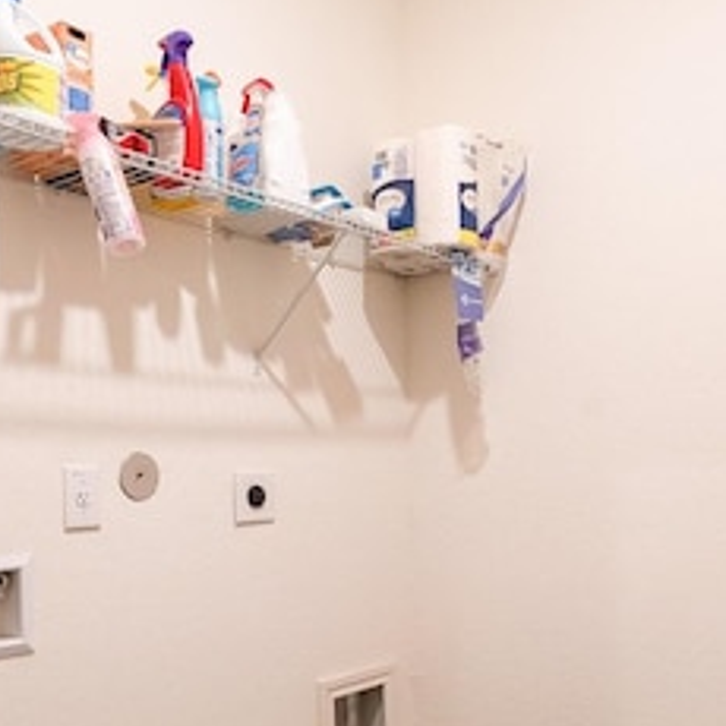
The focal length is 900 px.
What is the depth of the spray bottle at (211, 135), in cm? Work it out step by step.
Opposite edges: (208, 71), (217, 185)
Physical size ≈ 20.4 cm
Apparent size = √((217 − 208)² + (185 − 71)²) = 114 px
Distance = focal length × physical size / apparent size = 900 × 20.4 / 114 = 161.1 cm
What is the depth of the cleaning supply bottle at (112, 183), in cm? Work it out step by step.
Opposite edges: (82, 113), (127, 252)
Physical size ≈ 21.2 cm
Apparent size = √((127 − 82)² + (252 − 113)²) = 146 px
Distance = focal length × physical size / apparent size = 900 × 21.2 / 146 = 130.7 cm
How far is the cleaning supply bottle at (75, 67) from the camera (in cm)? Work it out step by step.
Opposite edges: (68, 22), (84, 113)
Physical size ≈ 14.9 cm
Apparent size = √((84 − 68)² + (113 − 22)²) = 92 px
Distance = focal length × physical size / apparent size = 900 × 14.9 / 92 = 145.8 cm
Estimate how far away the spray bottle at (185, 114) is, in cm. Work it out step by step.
Opposite edges: (171, 31), (193, 182)
Physical size ≈ 26.4 cm
Apparent size = √((193 − 171)² + (182 − 31)²) = 153 px
Distance = focal length × physical size / apparent size = 900 × 26.4 / 153 = 155.3 cm
